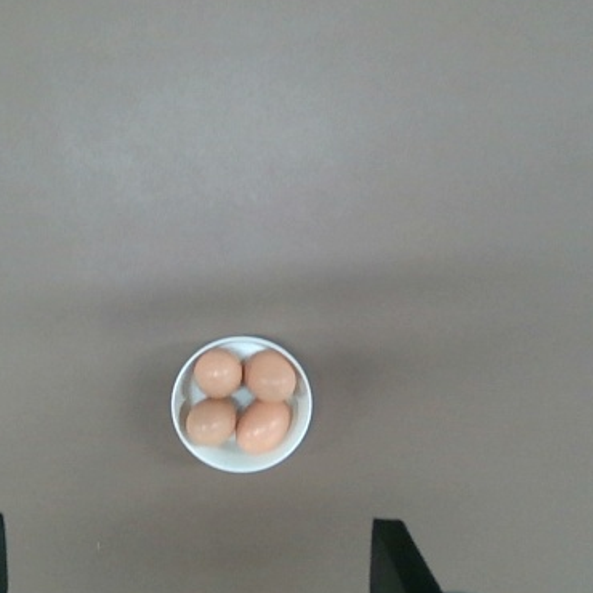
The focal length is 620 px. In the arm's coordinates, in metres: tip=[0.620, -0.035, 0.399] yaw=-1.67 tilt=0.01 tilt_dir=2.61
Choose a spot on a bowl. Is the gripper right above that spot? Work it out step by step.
Bowl: at (298, 428)
Going straight down, the gripper lands at: (220, 315)
Error right in the image ≈ 0.067 m
Error up in the image ≈ -0.095 m
Image right, in the arm's axes = (cos(yaw), sin(yaw)) = (cos(-1.67), sin(-1.67)) = (-0.099, -0.995)
Image up, in the arm's axes = (-sin(yaw), cos(yaw)) = (0.995, -0.099)
Move = error right × image right + error up × image up = 0.067 × (-0.099, -0.995) + (-0.095) × (0.995, -0.099) = (-0.101, -0.057) m
Goal = tip + move = (0.620, -0.035) + (-0.101, -0.057) = (0.519, -0.092) m
Length of the move = √((-0.101)² + (-0.057)²) = 0.116 m
Lined up (within 0.02 m)? 0.116 ≥ 0.02, so no
